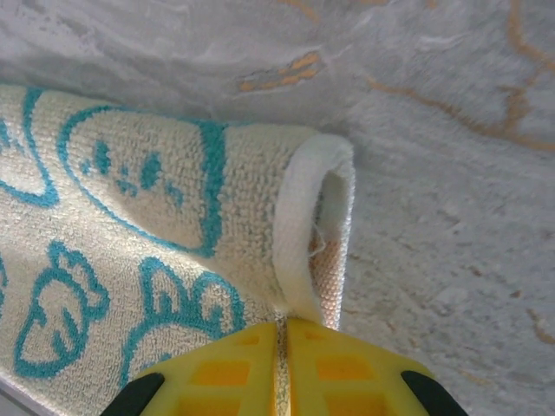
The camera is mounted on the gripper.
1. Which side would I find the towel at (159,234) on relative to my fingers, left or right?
left
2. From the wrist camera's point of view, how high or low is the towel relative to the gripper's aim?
up: 2.4 centimeters
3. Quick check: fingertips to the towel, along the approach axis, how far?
1.5 centimeters
